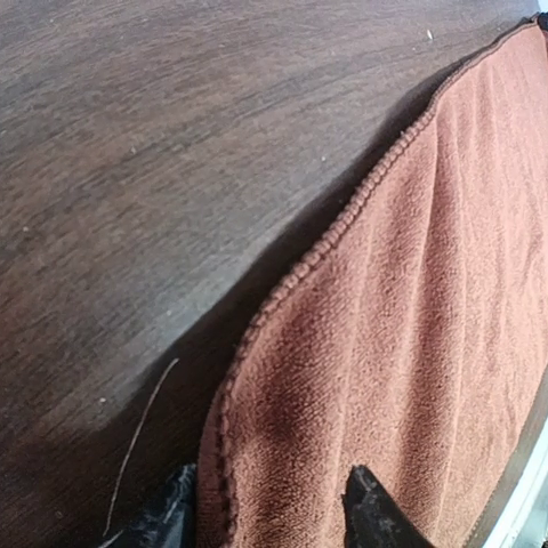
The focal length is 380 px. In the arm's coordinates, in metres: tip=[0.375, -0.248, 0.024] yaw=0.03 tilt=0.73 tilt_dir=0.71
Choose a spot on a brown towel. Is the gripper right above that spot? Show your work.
Brown towel: at (393, 356)
Spot straight below the gripper: (259, 476)
Error right in the image ≈ 0.063 m
Error up in the image ≈ 0.026 m
Image right, in the arm's axes = (cos(yaw), sin(yaw)) = (cos(0.03), sin(0.03)) = (1.000, 0.030)
Image up, in the arm's axes = (-sin(yaw), cos(yaw)) = (-0.030, 1.000)
Move = error right × image right + error up × image up = 0.063 × (1.000, 0.030) + 0.026 × (-0.030, 1.000) = (0.062, 0.028) m
New position = tip + move = (0.375, -0.248) + (0.062, 0.028) = (0.437, -0.220) m
Distance to move = √(0.062² + 0.028²) = 0.068 m
Lined up (within 0.02 m)? 0.068 ≥ 0.02, so no
